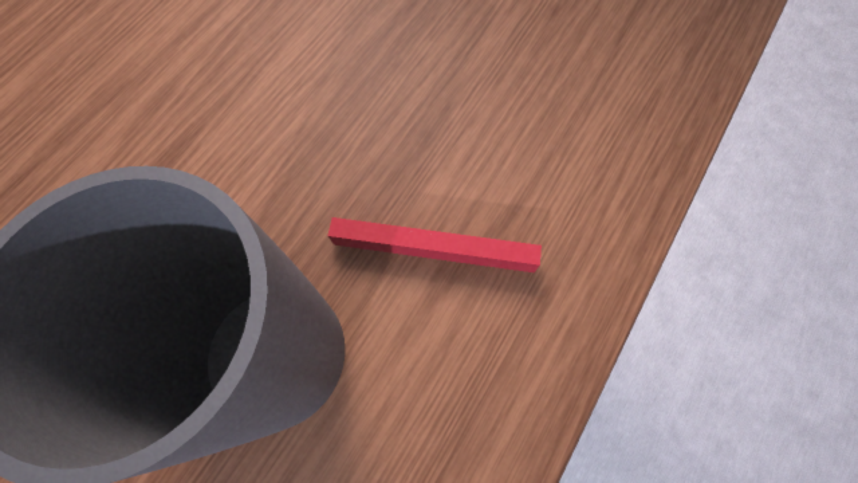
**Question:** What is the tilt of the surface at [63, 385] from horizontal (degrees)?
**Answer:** 89

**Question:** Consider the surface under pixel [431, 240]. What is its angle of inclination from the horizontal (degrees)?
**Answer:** 0

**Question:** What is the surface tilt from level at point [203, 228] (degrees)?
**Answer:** 88

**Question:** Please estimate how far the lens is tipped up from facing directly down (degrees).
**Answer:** 20

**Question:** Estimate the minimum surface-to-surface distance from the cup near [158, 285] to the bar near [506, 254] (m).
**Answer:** 0.03

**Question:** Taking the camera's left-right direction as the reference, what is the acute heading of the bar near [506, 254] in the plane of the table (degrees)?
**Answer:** 9

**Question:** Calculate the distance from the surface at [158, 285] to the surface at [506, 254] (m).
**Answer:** 0.18

